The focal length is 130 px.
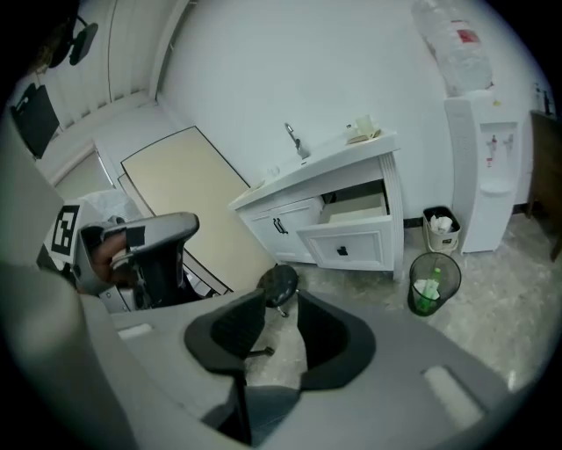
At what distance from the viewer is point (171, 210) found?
0.92 m

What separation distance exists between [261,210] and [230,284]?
71.6 centimetres

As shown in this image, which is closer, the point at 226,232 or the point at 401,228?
the point at 401,228

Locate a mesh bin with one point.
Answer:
(432, 283)

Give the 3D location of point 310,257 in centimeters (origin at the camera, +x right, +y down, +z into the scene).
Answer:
(19.7, 23.1, 91.1)

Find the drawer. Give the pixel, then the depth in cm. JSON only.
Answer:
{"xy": [347, 247], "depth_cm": 38.2}

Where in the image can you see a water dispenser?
[487,167]

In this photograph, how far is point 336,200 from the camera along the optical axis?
594 millimetres

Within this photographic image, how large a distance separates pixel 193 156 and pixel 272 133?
2.813 ft

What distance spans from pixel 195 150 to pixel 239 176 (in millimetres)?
549

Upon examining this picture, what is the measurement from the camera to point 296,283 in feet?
2.73

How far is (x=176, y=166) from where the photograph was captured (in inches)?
39.19

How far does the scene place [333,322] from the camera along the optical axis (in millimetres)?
65

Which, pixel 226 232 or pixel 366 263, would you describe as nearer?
pixel 366 263

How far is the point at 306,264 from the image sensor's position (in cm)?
118.2

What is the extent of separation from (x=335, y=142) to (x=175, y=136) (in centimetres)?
155.6

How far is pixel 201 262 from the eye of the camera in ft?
3.19

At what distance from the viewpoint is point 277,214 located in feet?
2.53

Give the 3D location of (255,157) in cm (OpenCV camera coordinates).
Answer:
(-24.8, -61.1, 111.6)

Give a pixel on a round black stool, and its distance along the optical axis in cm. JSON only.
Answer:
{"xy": [277, 283], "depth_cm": 87.2}

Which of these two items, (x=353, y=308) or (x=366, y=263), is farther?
(x=366, y=263)
